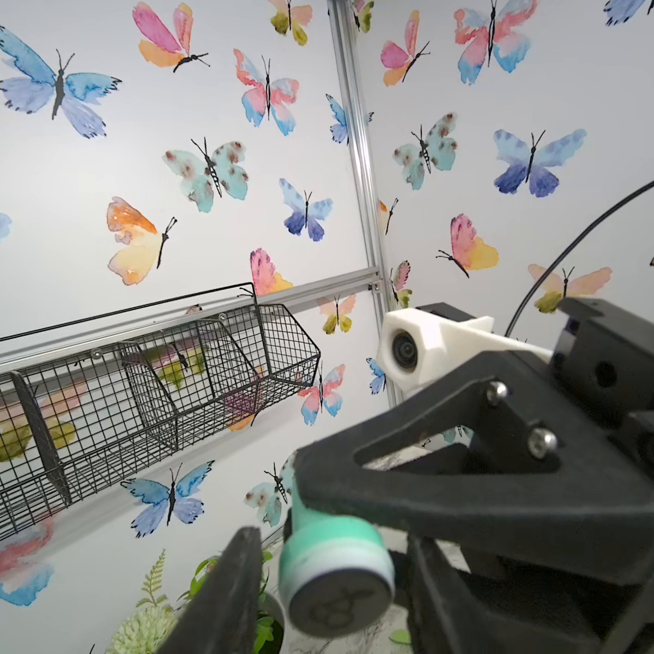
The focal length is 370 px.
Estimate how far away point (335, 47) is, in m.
0.757
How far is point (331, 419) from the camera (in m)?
0.808
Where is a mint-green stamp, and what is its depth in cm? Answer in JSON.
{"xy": [334, 571], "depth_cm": 7.2}
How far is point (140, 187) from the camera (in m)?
0.520
